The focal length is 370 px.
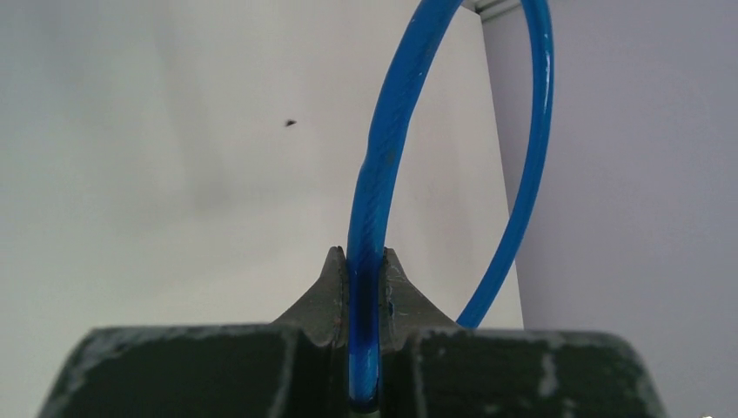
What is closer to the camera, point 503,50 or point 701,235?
point 701,235

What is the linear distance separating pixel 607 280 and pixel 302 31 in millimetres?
557

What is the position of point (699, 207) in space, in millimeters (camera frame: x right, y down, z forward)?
(432, -4, 487)

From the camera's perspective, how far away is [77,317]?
0.629ft

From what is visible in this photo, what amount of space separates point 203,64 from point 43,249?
0.144 m

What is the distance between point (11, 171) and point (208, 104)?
0.360ft

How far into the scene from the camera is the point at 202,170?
245 millimetres

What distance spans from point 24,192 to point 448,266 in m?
0.388

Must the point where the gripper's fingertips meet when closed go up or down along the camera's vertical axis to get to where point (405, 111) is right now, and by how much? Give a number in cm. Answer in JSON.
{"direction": "up", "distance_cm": 4.7}

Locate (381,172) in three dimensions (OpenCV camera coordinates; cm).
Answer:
(0.3, -1.1, 11.2)

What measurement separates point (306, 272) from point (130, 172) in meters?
0.141

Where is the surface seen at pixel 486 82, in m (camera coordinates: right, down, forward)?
(0.178, -0.198, 0.575)

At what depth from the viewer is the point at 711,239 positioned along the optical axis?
48.4 centimetres

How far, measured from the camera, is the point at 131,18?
0.725 ft

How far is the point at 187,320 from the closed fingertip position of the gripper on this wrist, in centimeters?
14.8

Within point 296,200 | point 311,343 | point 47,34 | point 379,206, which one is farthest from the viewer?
point 296,200

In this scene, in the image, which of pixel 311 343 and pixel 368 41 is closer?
pixel 311 343

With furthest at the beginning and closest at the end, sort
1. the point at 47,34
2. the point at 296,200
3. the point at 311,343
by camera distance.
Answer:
the point at 296,200, the point at 47,34, the point at 311,343

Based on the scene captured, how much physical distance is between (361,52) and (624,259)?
1.593 feet

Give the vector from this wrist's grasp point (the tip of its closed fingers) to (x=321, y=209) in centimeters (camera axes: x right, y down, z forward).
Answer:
(-4.0, -1.9, 16.7)

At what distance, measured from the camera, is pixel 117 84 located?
0.213 meters

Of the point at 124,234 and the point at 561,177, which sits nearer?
the point at 124,234

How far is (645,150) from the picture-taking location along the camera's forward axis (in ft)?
1.692

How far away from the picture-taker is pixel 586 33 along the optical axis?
1.776 feet

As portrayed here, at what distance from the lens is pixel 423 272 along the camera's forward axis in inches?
16.39

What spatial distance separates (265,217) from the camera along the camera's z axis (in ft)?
0.906

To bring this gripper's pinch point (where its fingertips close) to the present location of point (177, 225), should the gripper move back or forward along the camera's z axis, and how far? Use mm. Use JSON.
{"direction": "forward", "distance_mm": 82}
